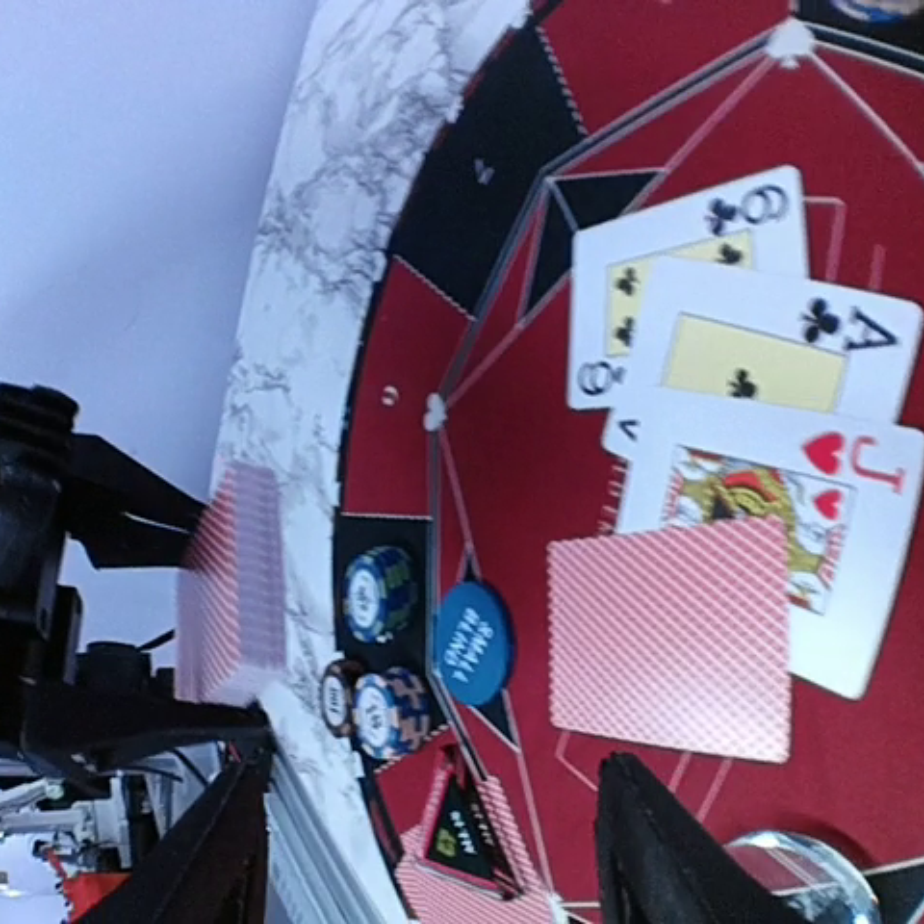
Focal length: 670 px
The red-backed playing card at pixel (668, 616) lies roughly 10.6 centimeters from the fingertips.
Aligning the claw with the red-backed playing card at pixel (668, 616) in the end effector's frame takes 6.8 centimeters to the right and 3.0 centimeters down.
